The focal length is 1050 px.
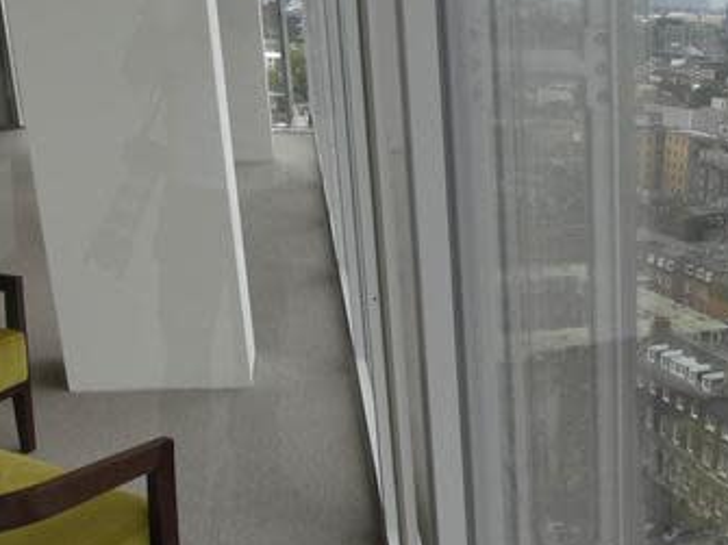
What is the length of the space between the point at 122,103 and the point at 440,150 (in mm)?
3781

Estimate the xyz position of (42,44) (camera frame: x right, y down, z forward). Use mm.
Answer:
(-1293, -931, 4710)

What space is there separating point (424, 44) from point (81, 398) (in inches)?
163

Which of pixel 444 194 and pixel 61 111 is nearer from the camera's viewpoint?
pixel 444 194

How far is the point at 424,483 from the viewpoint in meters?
1.63

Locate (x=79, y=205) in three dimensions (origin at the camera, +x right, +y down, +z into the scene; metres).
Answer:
(-1.20, -0.28, 4.87)

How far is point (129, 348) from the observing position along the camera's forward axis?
16.6 ft

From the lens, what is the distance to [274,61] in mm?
10680

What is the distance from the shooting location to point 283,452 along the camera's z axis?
14.4 feet

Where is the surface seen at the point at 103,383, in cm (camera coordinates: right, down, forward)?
(-117, 52, 509)

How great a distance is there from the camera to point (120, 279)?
499 cm

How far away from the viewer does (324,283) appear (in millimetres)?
6814

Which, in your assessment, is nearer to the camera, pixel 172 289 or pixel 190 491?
pixel 190 491

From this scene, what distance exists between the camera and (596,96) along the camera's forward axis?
0.70 metres

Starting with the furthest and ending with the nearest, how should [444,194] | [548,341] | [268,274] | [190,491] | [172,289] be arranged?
[268,274] → [172,289] → [190,491] → [444,194] → [548,341]

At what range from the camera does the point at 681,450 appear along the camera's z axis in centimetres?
61

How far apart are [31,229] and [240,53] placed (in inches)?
222

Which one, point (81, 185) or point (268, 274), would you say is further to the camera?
point (268, 274)

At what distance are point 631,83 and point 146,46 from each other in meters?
4.29

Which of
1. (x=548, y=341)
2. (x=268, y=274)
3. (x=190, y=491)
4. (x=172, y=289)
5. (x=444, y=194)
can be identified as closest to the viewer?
(x=548, y=341)

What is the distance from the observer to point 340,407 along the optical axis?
4.81 m

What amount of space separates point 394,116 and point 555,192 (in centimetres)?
75

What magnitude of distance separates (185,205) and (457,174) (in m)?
3.82
